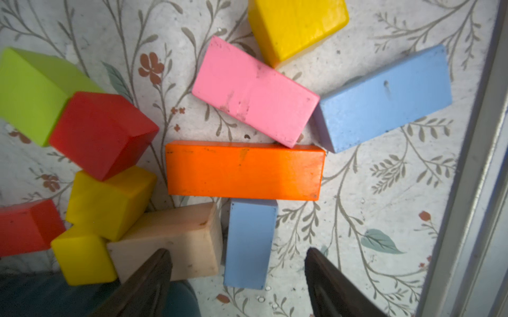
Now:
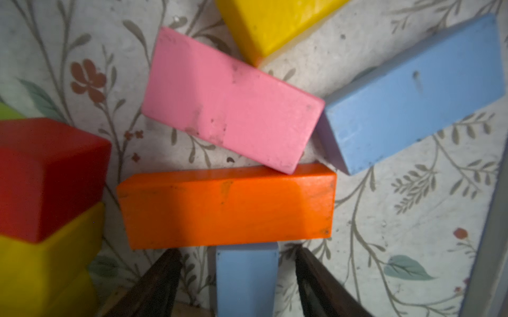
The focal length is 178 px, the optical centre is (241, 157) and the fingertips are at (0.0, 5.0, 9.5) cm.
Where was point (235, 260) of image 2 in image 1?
[244, 211]
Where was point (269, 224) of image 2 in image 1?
[272, 184]
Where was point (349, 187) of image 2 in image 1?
[336, 167]
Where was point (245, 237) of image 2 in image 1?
[253, 193]
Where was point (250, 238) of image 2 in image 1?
[257, 194]
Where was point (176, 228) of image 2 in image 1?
[204, 181]
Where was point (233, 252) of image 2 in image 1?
[244, 204]
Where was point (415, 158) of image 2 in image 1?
[389, 149]
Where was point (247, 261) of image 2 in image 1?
[253, 212]
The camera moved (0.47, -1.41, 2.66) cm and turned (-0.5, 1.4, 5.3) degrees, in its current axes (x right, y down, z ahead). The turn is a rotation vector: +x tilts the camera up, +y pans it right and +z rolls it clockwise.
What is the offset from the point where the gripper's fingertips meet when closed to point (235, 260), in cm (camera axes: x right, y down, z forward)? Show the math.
Match in image 1: (244, 211)
Lens distortion: small
Without the rotation = (244, 211) rotated by (0.5, -1.4, -5.3) degrees = (245, 209)
Shift in y = 209 - 260 = -51 px
Pixels from centre = 209 - 157 = 52 px
Depth = (focal length * move down - pixels from centre * move ahead) / shift = (178 * (-1.41) - 52 * 2.66) / (-51) = (-250.98 - 138.32) / (-51) = -389.3 / (-51) = 7.6 cm
Right of the camera: about -0.3 cm
Down from the camera: about 4.2 cm
From the fingertips = (right, down, depth) - fingertips = (-0.3, 4.2, 7.6) - (0.0, 5.0, 9.5) = (-0.3, -0.8, -1.9) cm
Would the fingertips close on that exact spot? maybe
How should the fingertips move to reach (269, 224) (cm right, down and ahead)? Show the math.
Match in image 1: (272, 184)
Lens distortion: small
Without the rotation = (272, 184) rotated by (0.5, -1.4, -5.3) degrees = (270, 180)
Shift in y = 180 - 224 = -44 px
Pixels from centre = 180 - 157 = 23 px
Depth = (focal length * move down - pixels from centre * move ahead) / shift = (178 * (-1.41) - 23 * 2.66) / (-44) = (-250.98 - 61.18) / (-44) = -312.16 / (-44) = 7.1 cm
Right of the camera: about 1.1 cm
Down from the camera: about 2.5 cm
From the fingertips = (right, down, depth) - fingertips = (1.1, 2.5, 7.1) - (0.0, 5.0, 9.5) = (1.1, -2.5, -2.4) cm
Would the fingertips close on that exact spot? no
